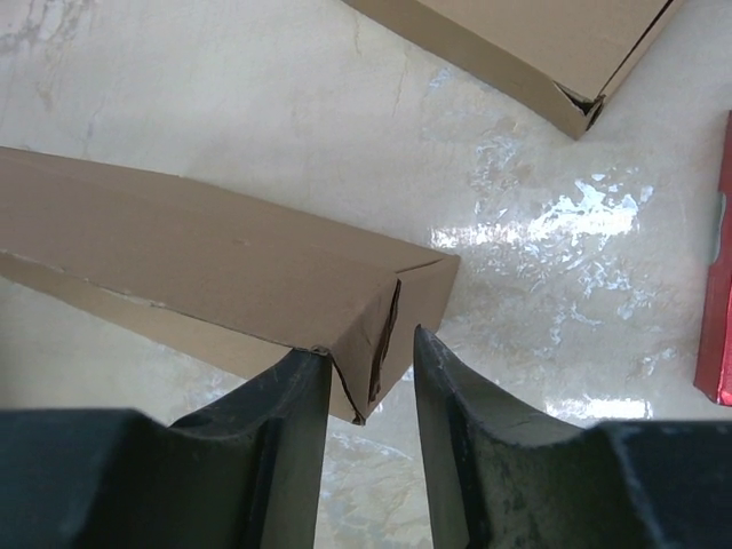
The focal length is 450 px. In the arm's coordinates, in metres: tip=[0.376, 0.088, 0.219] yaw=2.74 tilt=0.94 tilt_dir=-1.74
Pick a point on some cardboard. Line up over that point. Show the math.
Cardboard: pixel (227, 277)
Spot straight below the gripper: (370, 335)
Error right in the picture ≈ -0.049 m
Error up in the picture ≈ 0.019 m
Picture right, in the arm's axes = (cos(yaw), sin(yaw)) = (cos(2.74), sin(2.74)) = (-0.920, 0.391)
Picture up, in the arm's axes = (-sin(yaw), cos(yaw)) = (-0.391, -0.920)
Move = error right × picture right + error up × picture up = -0.049 × (-0.920, 0.391) + 0.019 × (-0.391, -0.920) = (0.038, -0.037) m
Goal = tip + move = (0.376, 0.088) + (0.038, -0.037) = (0.414, 0.051) m
Distance to move = √(0.038² + (-0.037)²) = 0.053 m
Lined up before moving (within 0.02 m)? 0.053 ≥ 0.02, so no
